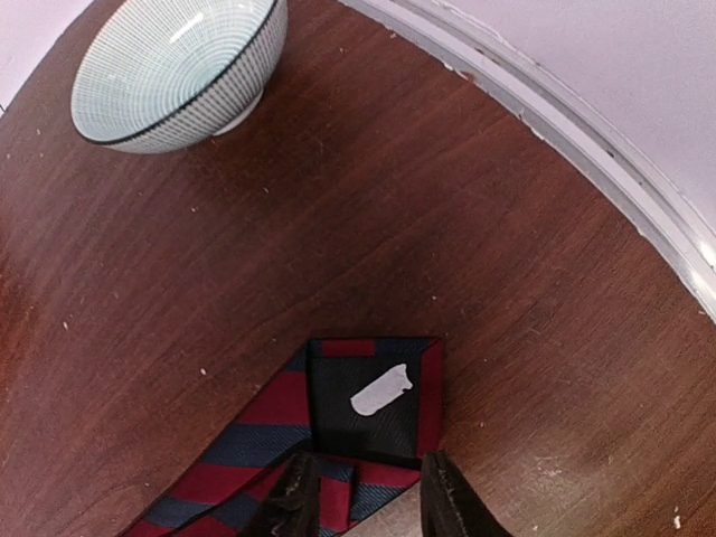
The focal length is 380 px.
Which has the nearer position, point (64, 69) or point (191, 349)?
point (191, 349)

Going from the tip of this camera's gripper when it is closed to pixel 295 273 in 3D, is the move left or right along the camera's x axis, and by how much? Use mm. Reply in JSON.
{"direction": "left", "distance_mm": 29}

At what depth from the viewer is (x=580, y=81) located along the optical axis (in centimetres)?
17.8

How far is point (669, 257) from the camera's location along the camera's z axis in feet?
0.42

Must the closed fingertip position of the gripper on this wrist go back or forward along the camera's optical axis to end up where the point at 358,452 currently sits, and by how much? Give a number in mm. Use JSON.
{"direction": "forward", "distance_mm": 36}

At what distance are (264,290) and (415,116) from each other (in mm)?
97

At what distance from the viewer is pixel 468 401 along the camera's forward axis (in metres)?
0.13

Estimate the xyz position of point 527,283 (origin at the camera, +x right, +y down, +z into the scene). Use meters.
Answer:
(0.061, 0.007, 0.132)

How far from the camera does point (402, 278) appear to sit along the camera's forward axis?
14.3cm

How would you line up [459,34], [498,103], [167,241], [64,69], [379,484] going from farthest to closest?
[64,69] → [459,34] → [167,241] → [498,103] → [379,484]

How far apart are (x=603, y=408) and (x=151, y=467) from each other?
20.4 cm

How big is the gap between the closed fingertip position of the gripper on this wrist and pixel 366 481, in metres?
0.04

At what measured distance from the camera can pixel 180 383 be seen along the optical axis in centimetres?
15.5

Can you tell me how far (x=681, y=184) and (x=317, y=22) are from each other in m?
0.22

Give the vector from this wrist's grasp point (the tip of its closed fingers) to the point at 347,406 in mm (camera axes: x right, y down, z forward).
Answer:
(-7, -4, 39)

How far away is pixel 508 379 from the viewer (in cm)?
12.7

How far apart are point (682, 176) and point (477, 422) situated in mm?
175

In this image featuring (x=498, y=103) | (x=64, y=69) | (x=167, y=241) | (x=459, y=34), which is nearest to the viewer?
(x=498, y=103)

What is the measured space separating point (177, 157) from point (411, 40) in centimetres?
13.3

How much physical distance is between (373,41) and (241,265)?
0.12 meters

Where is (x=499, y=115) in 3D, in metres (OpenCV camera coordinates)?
(0.058, -0.064, 0.146)

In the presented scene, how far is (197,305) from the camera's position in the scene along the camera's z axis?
0.16 m

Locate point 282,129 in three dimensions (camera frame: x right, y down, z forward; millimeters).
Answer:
(-37, -64, 166)

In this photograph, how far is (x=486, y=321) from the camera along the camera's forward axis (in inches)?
5.24

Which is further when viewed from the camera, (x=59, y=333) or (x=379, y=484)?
(x=59, y=333)

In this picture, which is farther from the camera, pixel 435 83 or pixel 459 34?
pixel 459 34

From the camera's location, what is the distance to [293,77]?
0.563ft
